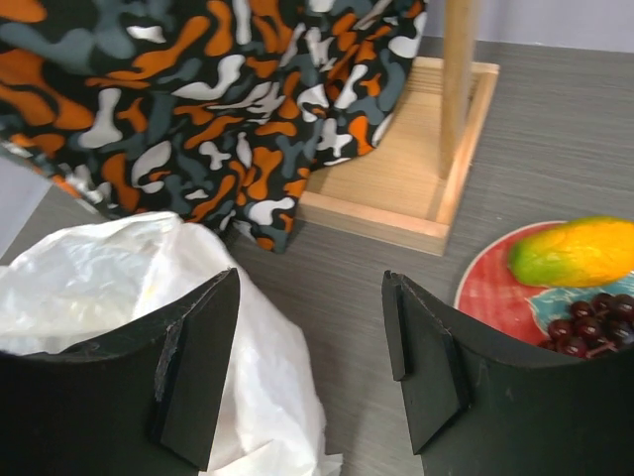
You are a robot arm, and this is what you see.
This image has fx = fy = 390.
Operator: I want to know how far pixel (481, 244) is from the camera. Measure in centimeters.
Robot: 42.5 cm
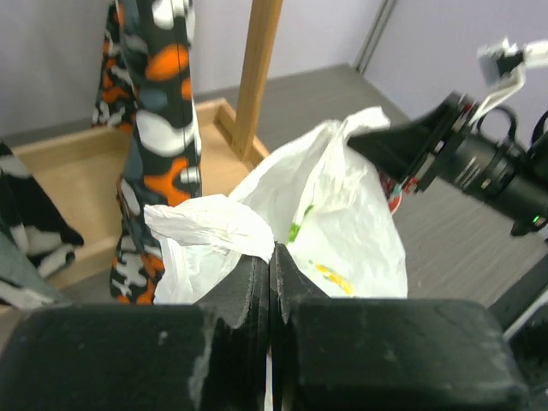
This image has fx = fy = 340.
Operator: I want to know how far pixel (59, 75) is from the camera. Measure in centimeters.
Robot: 57.0 cm
